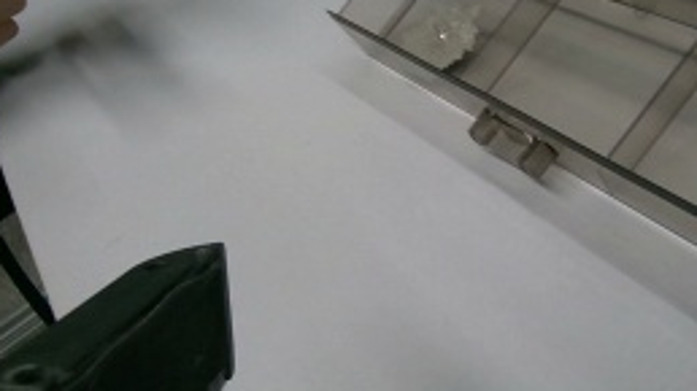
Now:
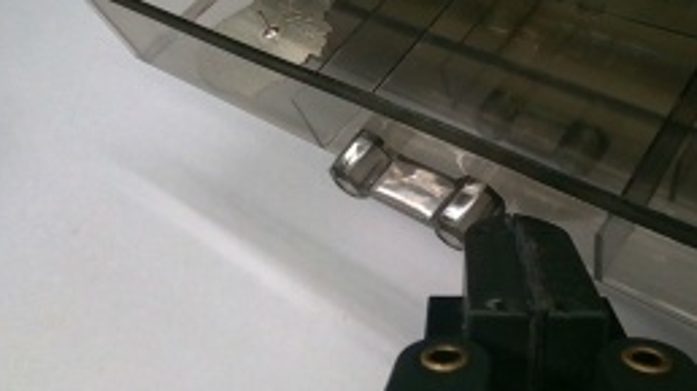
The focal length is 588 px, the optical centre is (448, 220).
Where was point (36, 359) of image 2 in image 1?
[321, 101]
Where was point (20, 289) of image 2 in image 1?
[309, 68]
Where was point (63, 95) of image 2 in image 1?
out of view
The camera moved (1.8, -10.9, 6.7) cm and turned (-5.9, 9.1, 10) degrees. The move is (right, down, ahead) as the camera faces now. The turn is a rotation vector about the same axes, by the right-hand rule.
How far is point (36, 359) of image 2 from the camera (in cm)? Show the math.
In image 1: (321, 101)
Lens distortion: small
Corrected for the turn = (321, 101) rotated by (5.9, -9.1, -10) degrees = (188, 63)
Shift in y = 63 - 359 = -296 px
Pixels from centre = 63 - 220 = -157 px
Depth = (focal length * move down - pixels from centre * move ahead) / shift = (588 * (-10.9) - (-157) * 6.7) / (-296) = (-6409.2 - (-1051.9)) / (-296) = -5357.3 / (-296) = 18.1 cm
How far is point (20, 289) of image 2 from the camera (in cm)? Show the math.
In image 1: (309, 68)
Lens distortion: small
Corrected for the turn = (309, 68) rotated by (5.9, -9.1, -10) degrees = (167, 29)
Shift in y = 29 - 289 = -260 px
Pixels from centre = 29 - 220 = -191 px
Depth = (focal length * move down - pixels from centre * move ahead) / shift = (588 * (-10.9) - (-191) * 6.7) / (-260) = (-6409.2 - (-1279.7)) / (-260) = -5129.5 / (-260) = 19.7 cm
